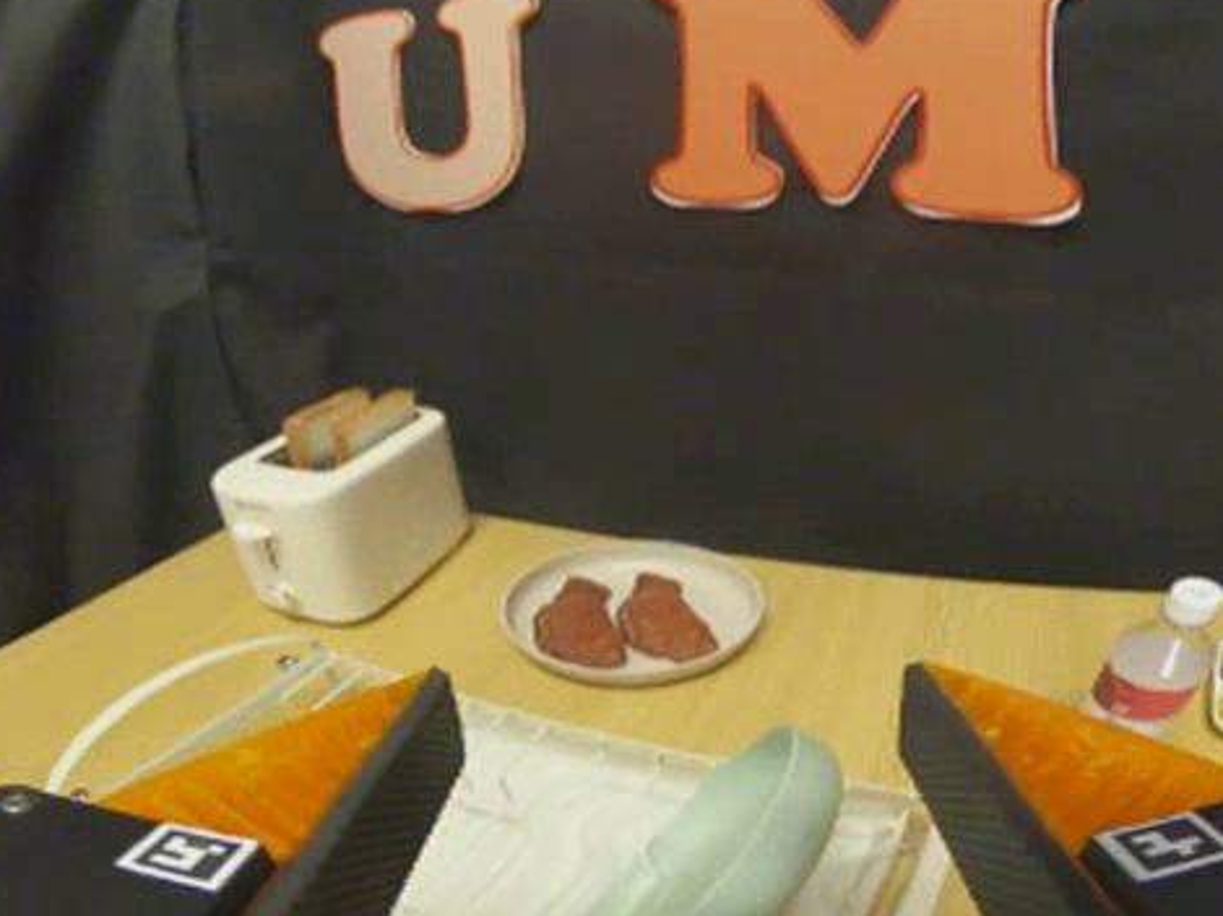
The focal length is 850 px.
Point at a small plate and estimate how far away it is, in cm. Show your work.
Location: (719, 586)
Opposite edges: (500, 614), (763, 614)
Span in pixels = 763 - 500 = 263 px
Actual span ~ 19.9 cm
Depth = focal length * actual span / span in pixels = 850 * 19.9 / 263 = 64.3 cm
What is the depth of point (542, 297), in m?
0.746
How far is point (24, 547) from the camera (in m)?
0.847
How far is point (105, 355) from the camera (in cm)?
89.9
